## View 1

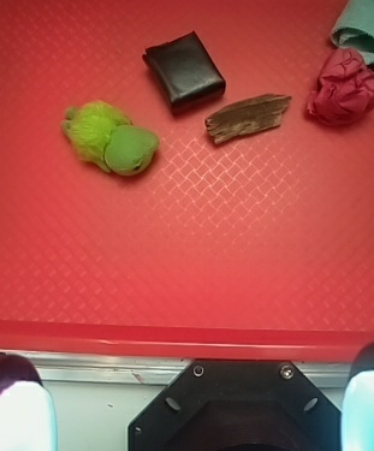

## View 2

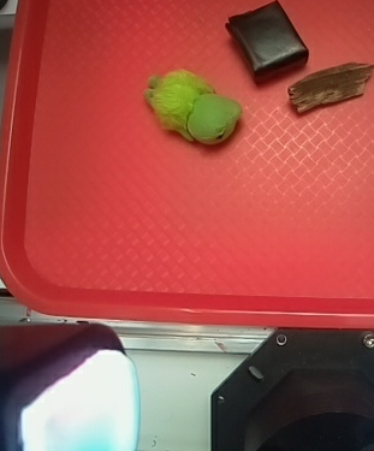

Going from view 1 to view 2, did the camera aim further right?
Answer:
no
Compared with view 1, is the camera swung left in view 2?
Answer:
yes
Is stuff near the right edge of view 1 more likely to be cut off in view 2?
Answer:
yes
